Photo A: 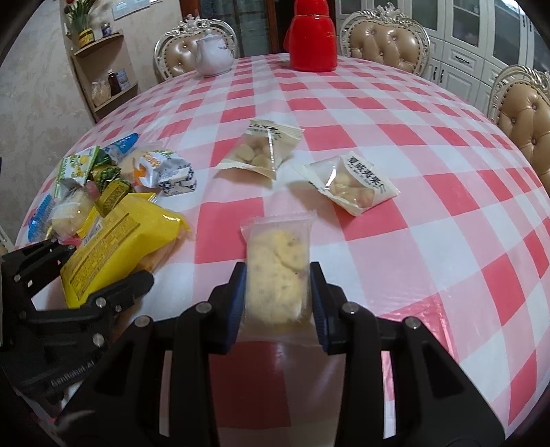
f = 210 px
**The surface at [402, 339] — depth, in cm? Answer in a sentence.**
The surface at [402, 339] is at a depth of 6.0 cm.

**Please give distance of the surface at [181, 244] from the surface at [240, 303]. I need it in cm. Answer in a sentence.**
The vector from the surface at [181, 244] to the surface at [240, 303] has a length of 8.1 cm.

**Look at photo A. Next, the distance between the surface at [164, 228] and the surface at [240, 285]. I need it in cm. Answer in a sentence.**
The surface at [164, 228] and the surface at [240, 285] sit about 7.2 cm from each other.

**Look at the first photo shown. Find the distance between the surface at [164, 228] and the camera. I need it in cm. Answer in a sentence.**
Measured from the camera, the surface at [164, 228] is 13.2 cm away.

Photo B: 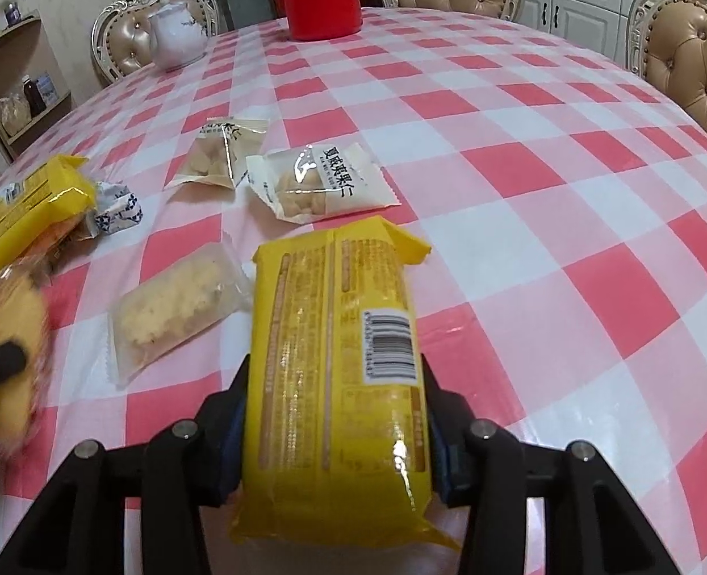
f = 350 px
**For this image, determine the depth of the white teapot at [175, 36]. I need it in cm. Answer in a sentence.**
The camera is separated from the white teapot at [175, 36] by 46.8 cm.

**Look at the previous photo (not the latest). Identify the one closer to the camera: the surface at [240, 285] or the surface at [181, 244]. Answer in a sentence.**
Checking the surface at [240, 285] against the surface at [181, 244], the one with less depth is the surface at [240, 285].

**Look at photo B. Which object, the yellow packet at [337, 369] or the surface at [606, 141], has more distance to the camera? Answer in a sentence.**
Of the yellow packet at [337, 369] and the surface at [606, 141], the one with the larger depth is the surface at [606, 141].

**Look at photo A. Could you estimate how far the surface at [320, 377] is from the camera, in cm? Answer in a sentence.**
The camera sees the surface at [320, 377] at a depth of 8.8 cm.

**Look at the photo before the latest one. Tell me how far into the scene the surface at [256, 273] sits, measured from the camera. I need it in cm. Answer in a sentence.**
The estimated depth of the surface at [256, 273] from the camera is 12.1 cm.

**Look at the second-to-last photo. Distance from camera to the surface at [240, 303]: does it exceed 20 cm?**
no

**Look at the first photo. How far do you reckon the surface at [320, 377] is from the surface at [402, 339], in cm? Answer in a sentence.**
The surface at [402, 339] lies at a distance from the surface at [320, 377] of about 5.4 cm.

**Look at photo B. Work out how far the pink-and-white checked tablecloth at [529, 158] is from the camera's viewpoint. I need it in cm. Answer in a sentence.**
From the lens, the pink-and-white checked tablecloth at [529, 158] is about 20.5 cm away.

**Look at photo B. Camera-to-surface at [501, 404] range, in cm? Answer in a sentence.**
The surface at [501, 404] sits 11.4 cm from the camera.

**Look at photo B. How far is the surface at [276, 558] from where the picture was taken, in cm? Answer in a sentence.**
The camera sees the surface at [276, 558] at a depth of 9.2 cm.

